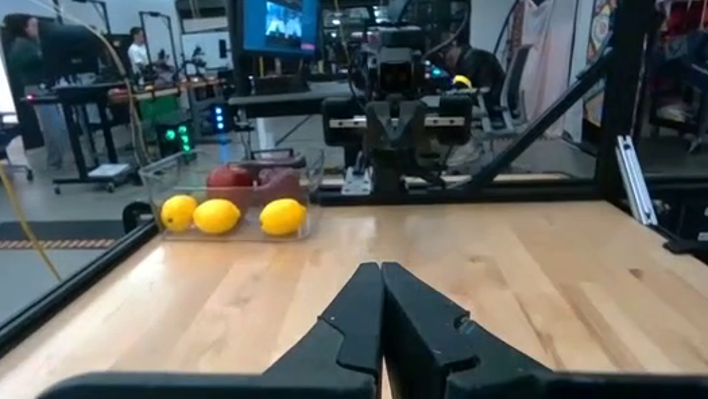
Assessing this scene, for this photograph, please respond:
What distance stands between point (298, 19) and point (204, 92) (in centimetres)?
421.8

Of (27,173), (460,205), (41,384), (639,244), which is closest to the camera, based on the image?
(41,384)

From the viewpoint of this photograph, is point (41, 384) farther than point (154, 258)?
No

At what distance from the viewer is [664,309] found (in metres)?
0.43

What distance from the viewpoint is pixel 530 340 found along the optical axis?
0.39m

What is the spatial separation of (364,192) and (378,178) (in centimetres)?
3.6

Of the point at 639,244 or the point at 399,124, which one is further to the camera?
the point at 639,244

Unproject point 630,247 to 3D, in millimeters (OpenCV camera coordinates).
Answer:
(353, 62, 565)

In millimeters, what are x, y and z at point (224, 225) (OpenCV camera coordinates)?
(-192, 39, 640)

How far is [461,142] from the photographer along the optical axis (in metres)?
0.57

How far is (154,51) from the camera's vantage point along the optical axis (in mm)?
5255

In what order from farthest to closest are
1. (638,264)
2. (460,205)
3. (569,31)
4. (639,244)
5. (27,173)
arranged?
(27,173), (569,31), (460,205), (639,244), (638,264)

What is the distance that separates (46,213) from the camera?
138.90 inches

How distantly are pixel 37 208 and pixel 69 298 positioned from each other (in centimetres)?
405.1

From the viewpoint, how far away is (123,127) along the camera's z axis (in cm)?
467.5

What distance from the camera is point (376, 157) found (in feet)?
2.45

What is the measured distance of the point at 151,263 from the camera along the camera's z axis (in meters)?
0.57

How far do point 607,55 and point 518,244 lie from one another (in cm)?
34.9

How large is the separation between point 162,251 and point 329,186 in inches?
12.70

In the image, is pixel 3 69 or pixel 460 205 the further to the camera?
pixel 3 69

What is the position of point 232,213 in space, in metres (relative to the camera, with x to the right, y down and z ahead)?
(-0.181, 0.021, 0.644)

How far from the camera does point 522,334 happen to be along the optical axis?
39.6 centimetres

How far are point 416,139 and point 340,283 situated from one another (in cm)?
20.2
